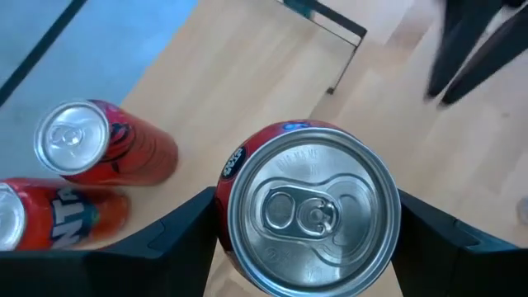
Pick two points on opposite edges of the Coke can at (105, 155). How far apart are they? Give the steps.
Physical size ≈ 6.3 cm
Opposite edges: (105, 184), (107, 103)
Size in pixels = √((107 - 105)² + (184 - 103)²) = 81 px
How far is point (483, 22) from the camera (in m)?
0.137
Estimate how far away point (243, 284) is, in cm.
41.8
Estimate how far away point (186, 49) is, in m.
0.324
